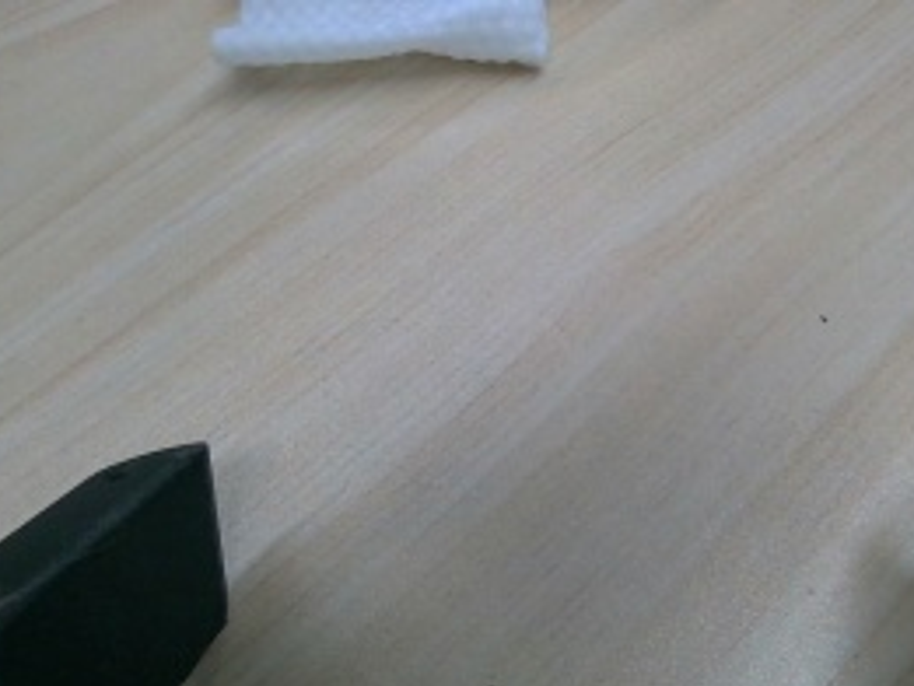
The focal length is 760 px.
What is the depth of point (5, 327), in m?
0.116
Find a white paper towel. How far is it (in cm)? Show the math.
Location: (292, 36)
Edge pixels: (218, 33), (544, 33)
Apparent size = 544 - 218 = 326 px
Real size: about 5.7 cm
Distance = focal length * real size / apparent size = 760 * 5.7 / 326 = 13.3 cm
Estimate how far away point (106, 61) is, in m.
0.143
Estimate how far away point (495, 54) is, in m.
0.137
